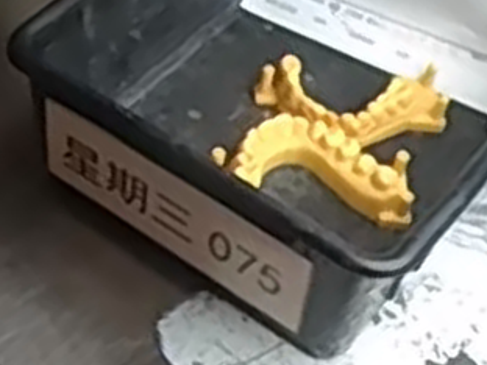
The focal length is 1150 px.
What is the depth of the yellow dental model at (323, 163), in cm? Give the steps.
Endpoints: (214, 151), (412, 211)
Physical span ≈ 8.0 cm
Apparent span = √((412 − 214)² + (211 − 151)²) = 207 px
Depth = focal length × physical span ÷ apparent span = 1150 × 8.0 ÷ 207 = 44.4 cm
